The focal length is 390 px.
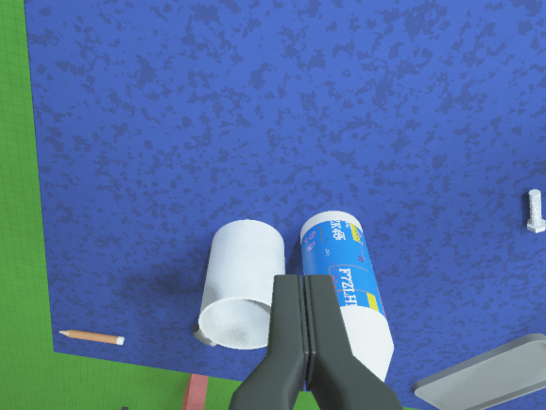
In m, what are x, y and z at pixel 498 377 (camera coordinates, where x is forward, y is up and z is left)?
(0.632, -0.275, -0.360)

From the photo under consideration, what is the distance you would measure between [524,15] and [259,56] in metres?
0.21

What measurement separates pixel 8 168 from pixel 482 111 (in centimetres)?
136.8

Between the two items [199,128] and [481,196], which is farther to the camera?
[481,196]

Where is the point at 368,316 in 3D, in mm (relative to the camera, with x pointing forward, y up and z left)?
(318, -90, -78)

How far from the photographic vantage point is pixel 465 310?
1.733 feet

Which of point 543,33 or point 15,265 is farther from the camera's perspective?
point 15,265

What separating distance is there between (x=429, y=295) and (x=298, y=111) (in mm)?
314

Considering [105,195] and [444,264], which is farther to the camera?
[444,264]

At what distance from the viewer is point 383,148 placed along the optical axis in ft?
1.22

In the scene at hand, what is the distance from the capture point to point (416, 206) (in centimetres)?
41.6

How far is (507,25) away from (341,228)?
0.721 ft

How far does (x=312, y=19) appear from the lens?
299mm

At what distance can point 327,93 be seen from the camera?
337 mm

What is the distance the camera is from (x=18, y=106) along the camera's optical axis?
3.614 feet

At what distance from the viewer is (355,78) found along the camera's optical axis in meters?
0.33

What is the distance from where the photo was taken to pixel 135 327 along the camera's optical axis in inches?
21.80
